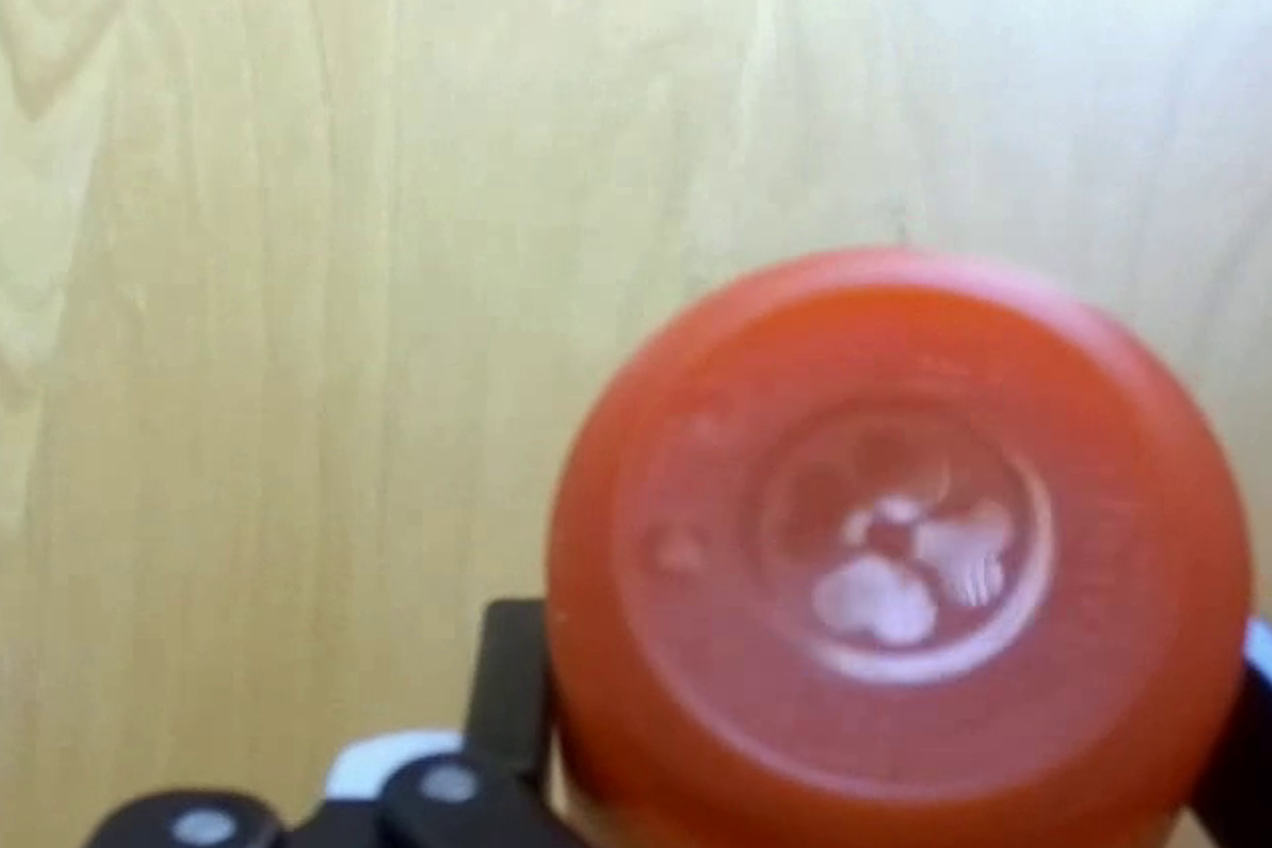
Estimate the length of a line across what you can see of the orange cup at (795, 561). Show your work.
True span ≈ 6.4 cm
Edges: (575, 446), (1199, 773)
Span in pixels = √((1199 - 575)² + (773 - 446)²) = 704 px
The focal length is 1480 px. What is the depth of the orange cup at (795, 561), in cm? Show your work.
Distance = focal length · true span / span in pixels = 1480 · 6.4 / 704 = 13.5 cm
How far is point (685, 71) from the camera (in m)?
0.283
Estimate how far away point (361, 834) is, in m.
0.121
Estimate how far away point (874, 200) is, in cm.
26.5
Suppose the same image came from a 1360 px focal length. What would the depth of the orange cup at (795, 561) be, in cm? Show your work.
Distance = focal length · true span / span in pixels = 1360 · 6.4 / 704 = 12.4 cm
